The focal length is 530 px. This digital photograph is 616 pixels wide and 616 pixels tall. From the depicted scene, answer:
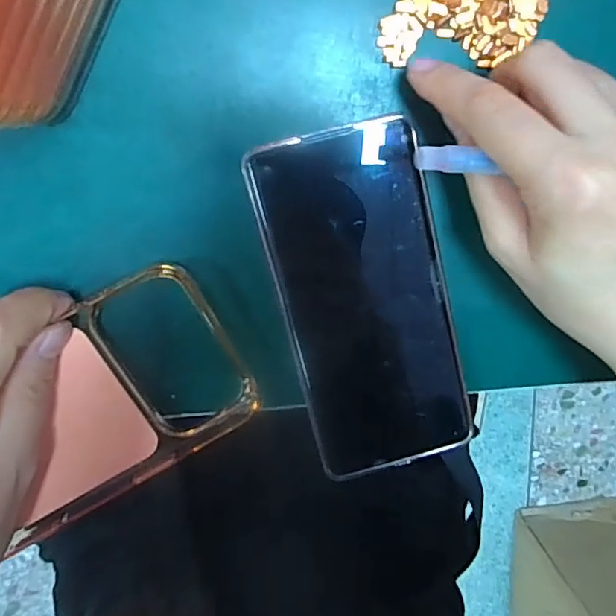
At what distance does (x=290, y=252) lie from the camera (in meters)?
0.230

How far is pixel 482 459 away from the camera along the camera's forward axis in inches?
47.91

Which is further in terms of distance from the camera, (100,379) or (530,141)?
(100,379)

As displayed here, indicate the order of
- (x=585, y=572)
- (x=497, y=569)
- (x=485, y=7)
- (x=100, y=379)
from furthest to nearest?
(x=497, y=569) → (x=585, y=572) → (x=100, y=379) → (x=485, y=7)

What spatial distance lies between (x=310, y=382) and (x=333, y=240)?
0.068 meters

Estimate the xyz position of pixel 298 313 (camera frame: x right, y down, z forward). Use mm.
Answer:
(-4, 2, 240)

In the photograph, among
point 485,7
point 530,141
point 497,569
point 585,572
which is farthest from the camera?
point 497,569

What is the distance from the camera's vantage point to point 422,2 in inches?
8.13

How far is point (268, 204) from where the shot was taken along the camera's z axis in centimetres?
22.2

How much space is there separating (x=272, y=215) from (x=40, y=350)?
0.341 ft

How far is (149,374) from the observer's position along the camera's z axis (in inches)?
10.06

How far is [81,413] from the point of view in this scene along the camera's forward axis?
0.784 ft

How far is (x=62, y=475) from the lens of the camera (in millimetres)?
251

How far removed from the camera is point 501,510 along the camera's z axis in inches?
50.86

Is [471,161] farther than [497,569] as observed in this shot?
No

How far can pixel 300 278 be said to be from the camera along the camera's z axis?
234 mm

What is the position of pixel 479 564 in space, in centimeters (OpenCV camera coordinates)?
(42.1, 62.1, 133.8)

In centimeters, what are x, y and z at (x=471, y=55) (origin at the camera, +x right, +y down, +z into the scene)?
(7.0, -10.8, 21.6)

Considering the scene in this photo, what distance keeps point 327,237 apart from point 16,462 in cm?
14.6

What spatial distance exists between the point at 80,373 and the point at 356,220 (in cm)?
13.2

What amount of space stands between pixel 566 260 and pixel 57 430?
21.7cm
